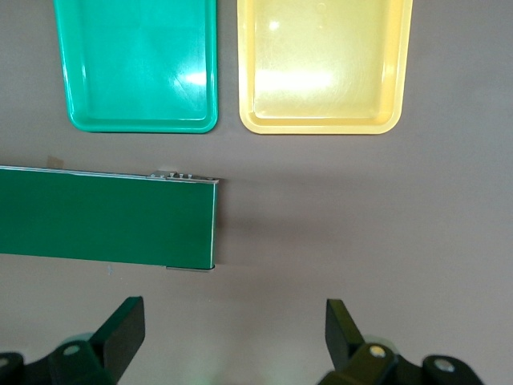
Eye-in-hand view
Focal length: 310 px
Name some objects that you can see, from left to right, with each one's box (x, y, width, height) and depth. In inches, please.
1. green plastic tray: [0, 166, 217, 104]; 20.1 in
2. green plastic tray: [54, 0, 164, 133]; 20.5 in
3. yellow plastic tray: [238, 0, 175, 134]; 20.2 in

